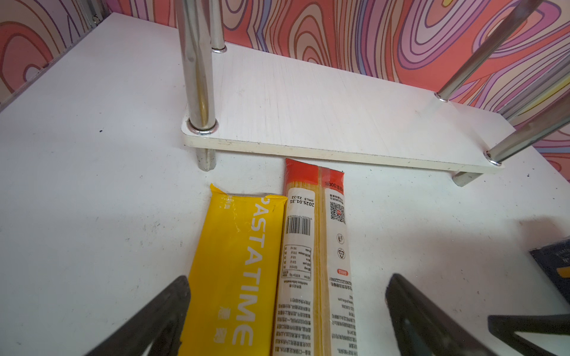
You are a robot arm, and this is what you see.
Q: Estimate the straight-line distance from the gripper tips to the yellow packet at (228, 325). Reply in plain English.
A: Distance from the fingertips to the yellow packet at (228, 325): 98 mm.
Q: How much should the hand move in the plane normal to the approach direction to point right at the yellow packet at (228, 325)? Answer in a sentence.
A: The gripper should go 45 mm to the left and 82 mm down.
